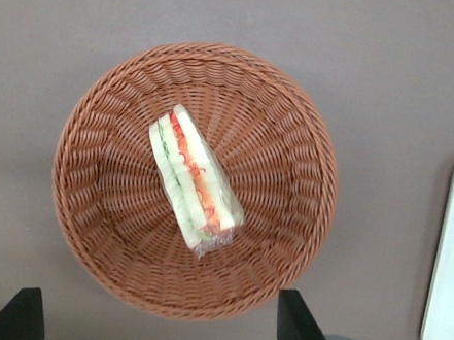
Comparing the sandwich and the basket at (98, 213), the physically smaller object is the sandwich.
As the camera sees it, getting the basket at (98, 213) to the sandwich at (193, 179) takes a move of 10.8 centimeters to the right, 4.2 centimeters up and 9.1 centimeters back.
